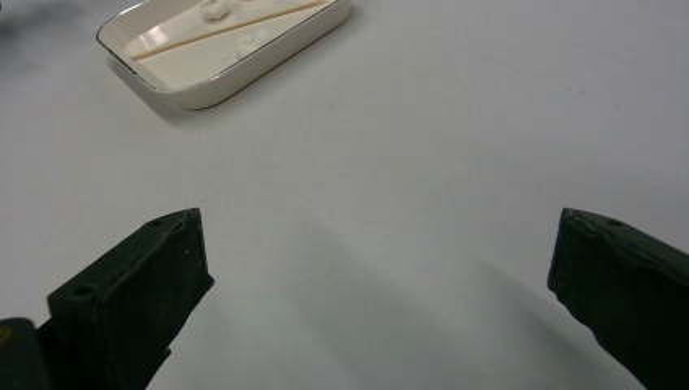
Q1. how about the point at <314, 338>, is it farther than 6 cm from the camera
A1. Yes.

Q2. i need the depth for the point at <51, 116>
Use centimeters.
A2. About 22.6 cm.

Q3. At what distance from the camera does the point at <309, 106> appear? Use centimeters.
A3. About 18.4 cm.

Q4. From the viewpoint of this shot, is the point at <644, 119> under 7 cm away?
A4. No.

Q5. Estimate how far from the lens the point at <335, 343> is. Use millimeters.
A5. About 110 mm.

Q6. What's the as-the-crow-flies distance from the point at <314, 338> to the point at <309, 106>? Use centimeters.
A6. About 11.8 cm.

